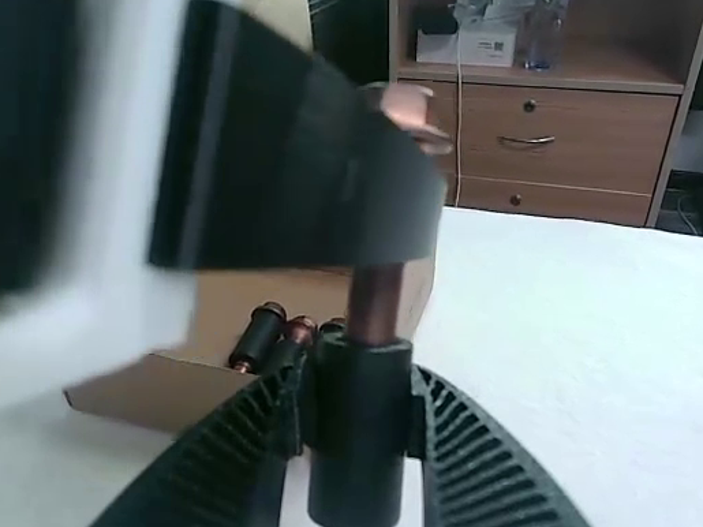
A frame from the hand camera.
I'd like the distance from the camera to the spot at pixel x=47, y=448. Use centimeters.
~29.0 centimeters
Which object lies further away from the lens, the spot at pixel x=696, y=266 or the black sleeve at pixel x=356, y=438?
The spot at pixel x=696, y=266
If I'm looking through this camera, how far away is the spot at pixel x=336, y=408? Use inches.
~5.0 inches
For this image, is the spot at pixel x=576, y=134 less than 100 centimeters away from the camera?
Nope
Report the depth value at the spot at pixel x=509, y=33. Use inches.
~63.3 inches
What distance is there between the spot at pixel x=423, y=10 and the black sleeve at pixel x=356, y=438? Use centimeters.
~170.4 centimeters
